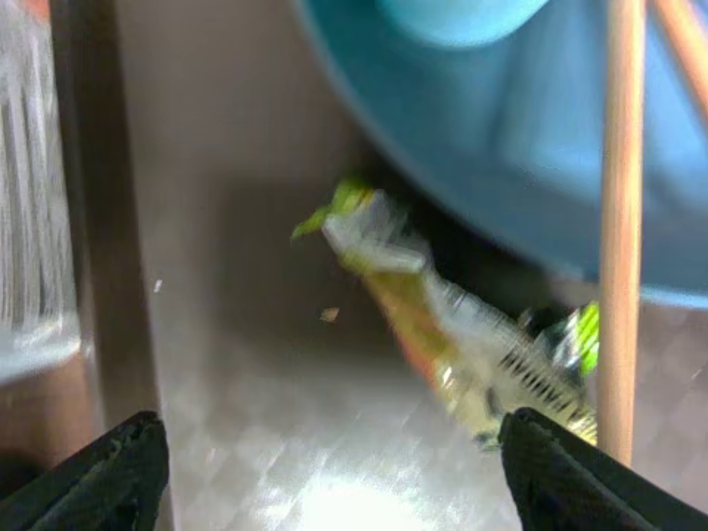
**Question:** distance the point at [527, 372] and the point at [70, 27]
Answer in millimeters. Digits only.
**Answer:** 164

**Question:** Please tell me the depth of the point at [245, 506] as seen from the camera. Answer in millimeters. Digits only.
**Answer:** 144

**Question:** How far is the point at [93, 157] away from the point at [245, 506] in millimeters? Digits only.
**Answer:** 118

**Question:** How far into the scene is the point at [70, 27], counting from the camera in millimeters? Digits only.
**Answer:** 144

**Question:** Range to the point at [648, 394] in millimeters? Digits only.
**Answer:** 148

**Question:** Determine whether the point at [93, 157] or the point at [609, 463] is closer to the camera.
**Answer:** point at [609, 463]

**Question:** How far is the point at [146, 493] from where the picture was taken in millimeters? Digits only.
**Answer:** 87

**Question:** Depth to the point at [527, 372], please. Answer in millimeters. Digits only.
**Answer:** 103

